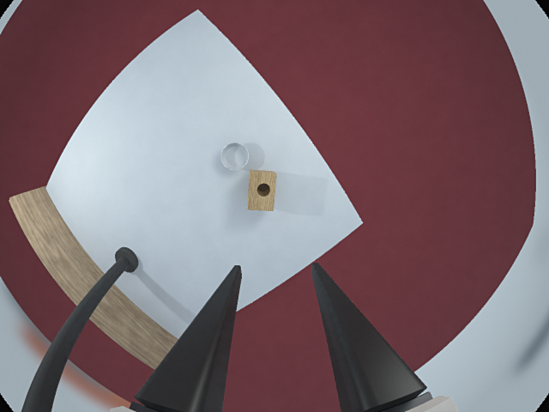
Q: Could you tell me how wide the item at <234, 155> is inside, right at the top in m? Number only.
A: 0.067
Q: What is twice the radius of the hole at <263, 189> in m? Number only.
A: 0.032
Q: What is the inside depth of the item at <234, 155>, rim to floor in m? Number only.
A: 0.020
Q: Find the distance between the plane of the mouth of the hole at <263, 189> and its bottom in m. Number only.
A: 0.059
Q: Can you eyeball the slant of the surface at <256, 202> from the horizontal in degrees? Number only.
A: 0
